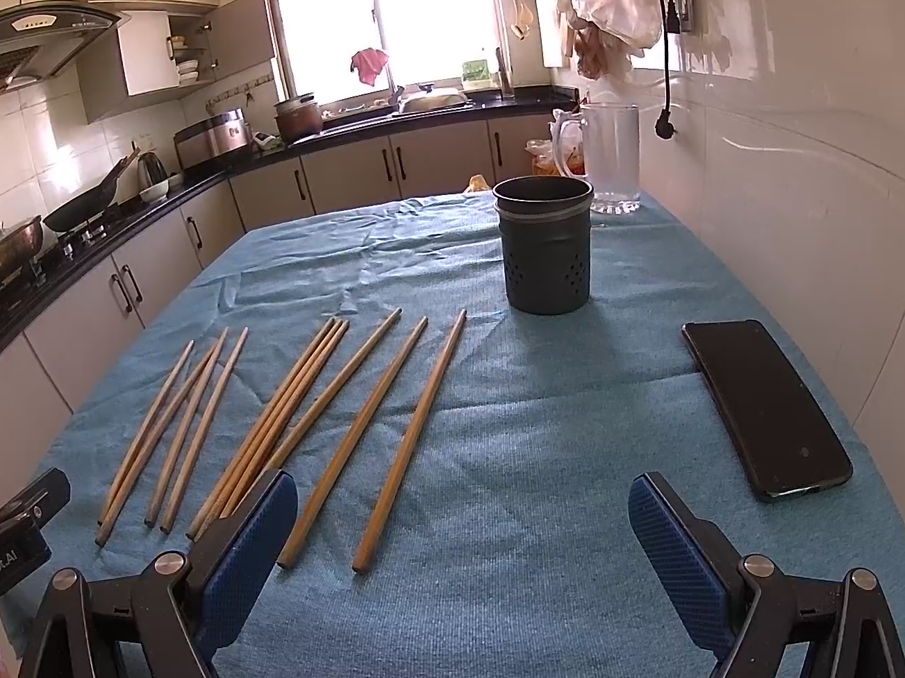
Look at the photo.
- The holder — how wide is it in reality? No need to be exact.
- 0.07 m
- For the log: distance between the chopsticks located at (303, 422) and the holder located at (546, 252)? No need to be exact.
- 0.22 m
